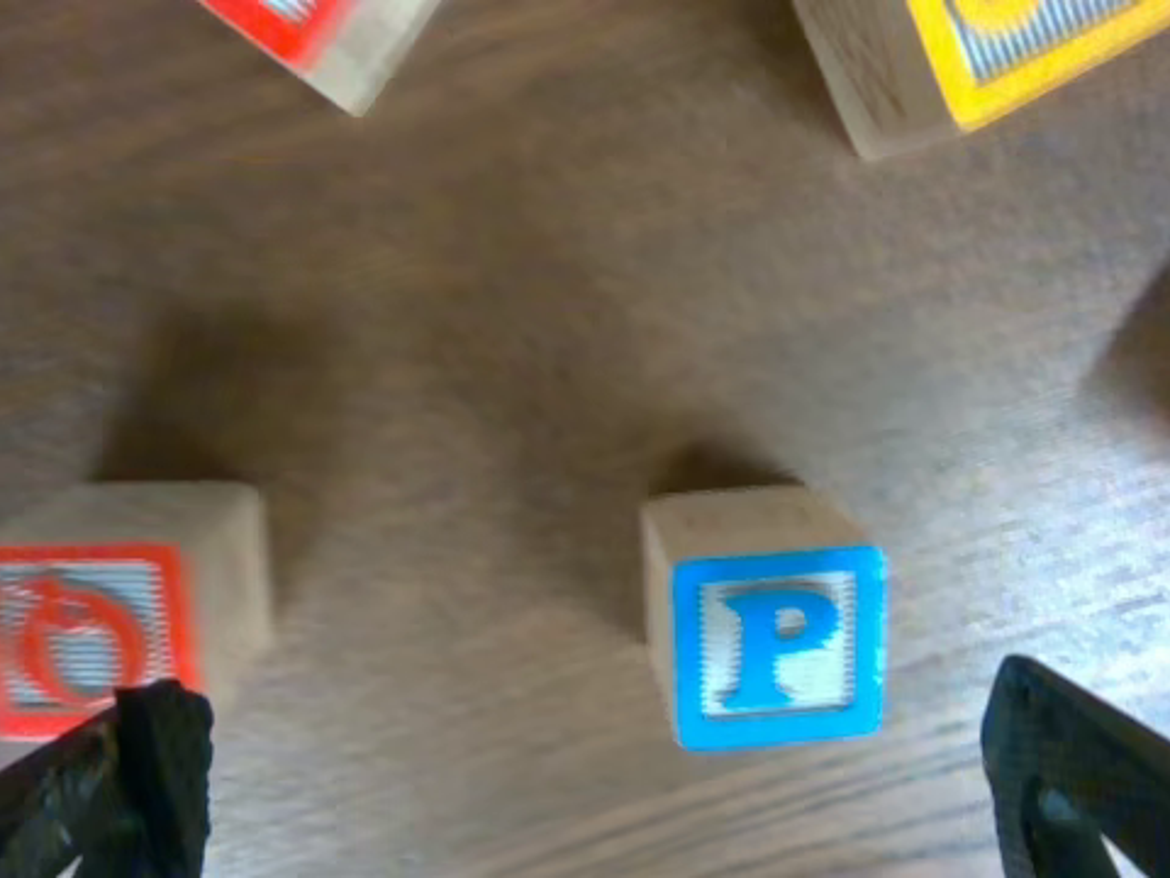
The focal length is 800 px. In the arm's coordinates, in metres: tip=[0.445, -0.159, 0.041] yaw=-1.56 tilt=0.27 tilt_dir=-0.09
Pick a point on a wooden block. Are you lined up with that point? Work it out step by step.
Wooden block: at (118, 588)
Going straight down, the gripper lands at: (559, 576)
Offset right in the picture ~ -0.062 m
Offset up in the picture ~ 0.010 m
Picture right, in the arm's axes = (cos(yaw), sin(yaw)) = (cos(-1.56), sin(-1.56)) = (0.011, -1.000)
Picture up, in the arm's axes = (-sin(yaw), cos(yaw)) = (1.000, 0.011)
Move = offset right * picture right + offset up * picture up = -0.062 * (0.011, -1.000) + 0.010 * (1.000, 0.011) = (0.009, 0.062) m
Target = tip + move = (0.445, -0.159) + (0.009, 0.062) = (0.454, -0.097) m
Distance to move = sqrt(0.009**2 + 0.062**2) = 0.063 m
Lined up (within 0.02 m)? 0.063 >= 0.02, so no
